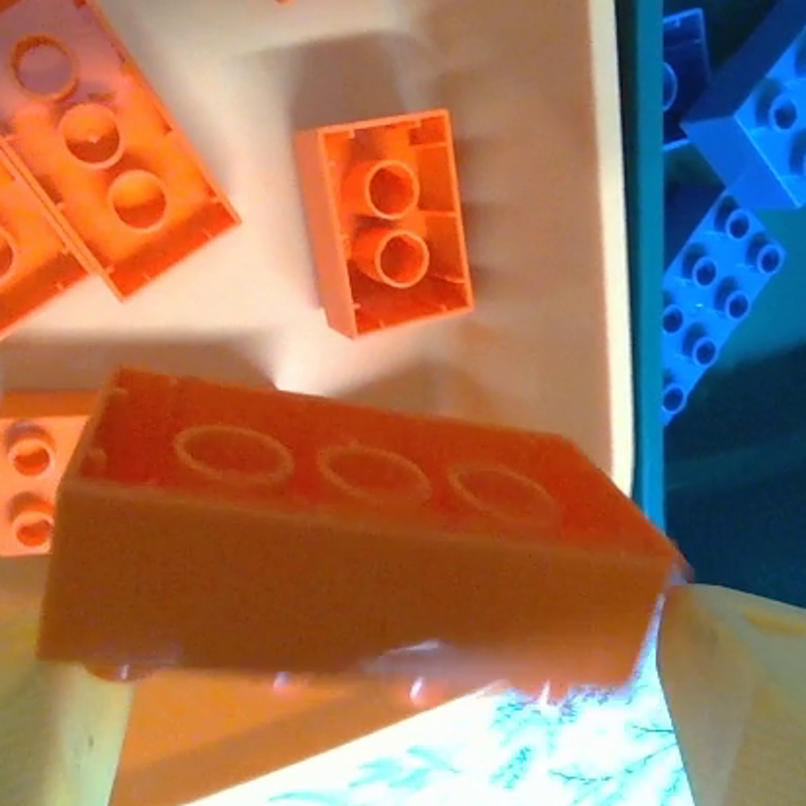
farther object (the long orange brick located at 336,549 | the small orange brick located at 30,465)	small orange brick
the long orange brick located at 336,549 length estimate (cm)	5.8
